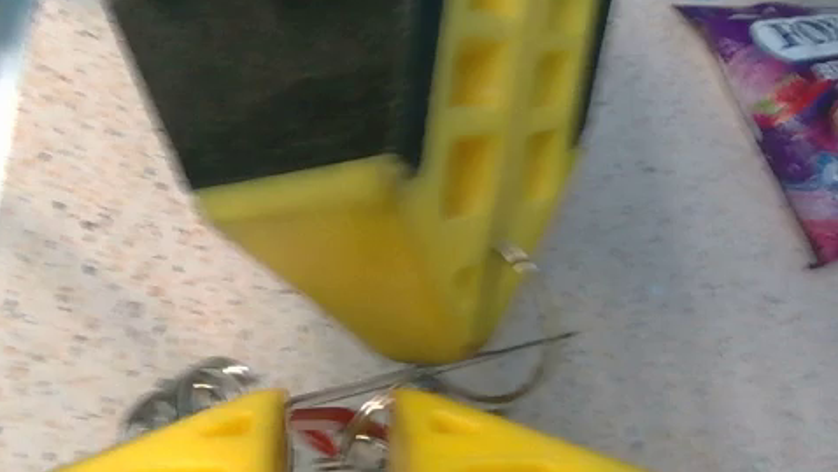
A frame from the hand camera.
Starting from the middle of the photo, should the arm slide left or right to touch the sweet packet seen at (803, 67)?
right
After mirroring the image left-to-right, is the sweet packet seen at (803, 67) on the left or right side?
left
